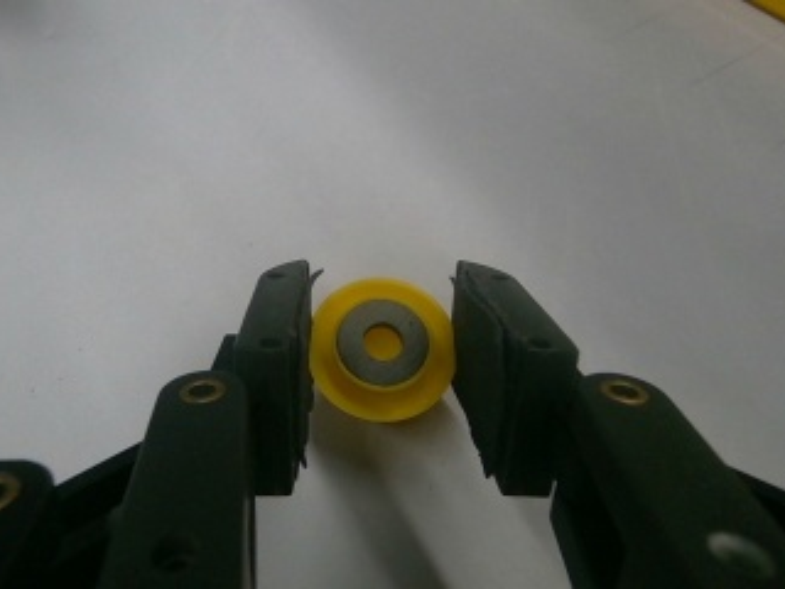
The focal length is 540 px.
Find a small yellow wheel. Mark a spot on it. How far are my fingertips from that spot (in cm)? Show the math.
Where the fingertips would meet: at (382, 325), depth ≈ 11.2 cm
Small yellow wheel: at (381, 361), depth ≈ 8.9 cm
Ahead = object depth − fingertip depth = 8.9 − 11.2 = -2.3 cm
Right of the fingertips ≈ -0.2 cm
Down from the fingertips ≈ 0.5 cm
Total distance = √(ahead² + right² + down²) = √((-2.3)² + (-0.2)² + 0.5²) = 2.4 cm
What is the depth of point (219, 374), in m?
0.073
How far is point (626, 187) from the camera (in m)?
0.146
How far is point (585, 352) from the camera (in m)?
0.121
